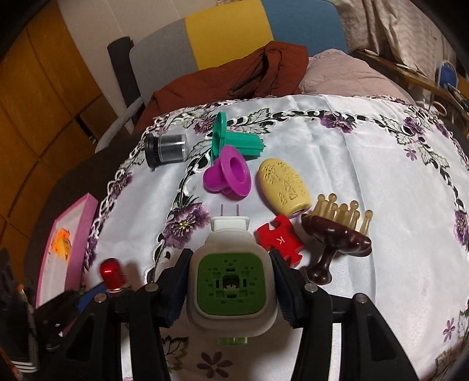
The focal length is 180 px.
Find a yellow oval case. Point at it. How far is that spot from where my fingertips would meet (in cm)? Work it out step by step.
Where the fingertips would meet: pixel (231, 254), depth ≈ 12.9 cm
Yellow oval case: pixel (283, 187), depth ≈ 16.7 cm
Forward = object depth - fingertip depth = 16.7 - 12.9 = 3.8 cm
Right of the fingertips ≈ 4.9 cm
Down from the fingertips ≈ -5.3 cm
Distance = √(forward² + right² + down²) = √(3.8² + 4.9² + (-5.3)²) = 8.2 cm
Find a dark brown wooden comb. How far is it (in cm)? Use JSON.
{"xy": [336, 234], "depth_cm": 10.0}
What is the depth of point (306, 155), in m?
0.216
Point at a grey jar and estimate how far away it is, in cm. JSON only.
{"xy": [166, 149], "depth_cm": 25.7}
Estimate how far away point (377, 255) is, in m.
0.124
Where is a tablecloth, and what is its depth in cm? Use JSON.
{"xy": [366, 163], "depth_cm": 18.5}
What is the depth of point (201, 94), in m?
0.534
